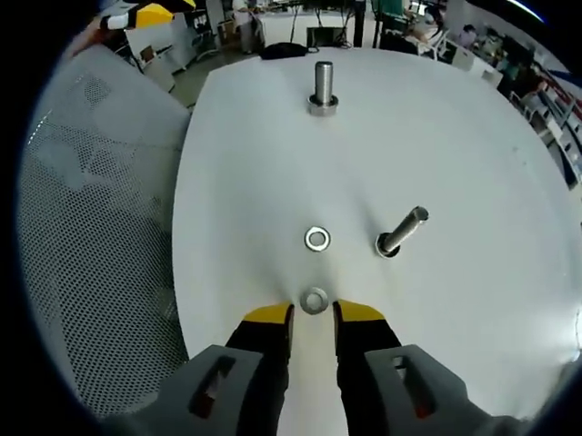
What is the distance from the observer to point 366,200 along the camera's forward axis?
0.518ft

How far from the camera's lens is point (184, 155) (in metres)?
0.20

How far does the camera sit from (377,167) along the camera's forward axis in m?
0.17

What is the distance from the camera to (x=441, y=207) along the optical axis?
0.15 m

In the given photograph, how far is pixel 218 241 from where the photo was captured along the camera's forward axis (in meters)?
0.15

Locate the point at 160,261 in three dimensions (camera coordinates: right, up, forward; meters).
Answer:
(-0.147, -0.043, 0.153)

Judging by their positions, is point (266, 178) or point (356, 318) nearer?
point (356, 318)

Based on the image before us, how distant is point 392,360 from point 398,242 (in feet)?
0.25

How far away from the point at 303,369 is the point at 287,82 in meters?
0.37

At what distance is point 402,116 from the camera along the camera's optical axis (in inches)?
8.28

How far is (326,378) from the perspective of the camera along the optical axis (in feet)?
0.33

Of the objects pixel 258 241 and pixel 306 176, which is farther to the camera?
pixel 306 176

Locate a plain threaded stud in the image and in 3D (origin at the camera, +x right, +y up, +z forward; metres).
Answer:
(400, 231), at (0.056, -0.007, 0.103)

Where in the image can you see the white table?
(473,163)

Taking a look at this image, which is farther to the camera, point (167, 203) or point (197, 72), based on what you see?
point (197, 72)

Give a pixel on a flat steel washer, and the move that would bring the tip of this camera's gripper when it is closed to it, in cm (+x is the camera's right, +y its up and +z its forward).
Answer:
[315, 300], offset (-0.4, -0.2, -0.1)

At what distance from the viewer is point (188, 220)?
0.16 metres

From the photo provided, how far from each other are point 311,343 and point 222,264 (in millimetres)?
90

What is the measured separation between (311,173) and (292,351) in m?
0.15

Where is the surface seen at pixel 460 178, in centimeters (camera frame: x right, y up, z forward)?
(18.1, 4.7, 16.6)
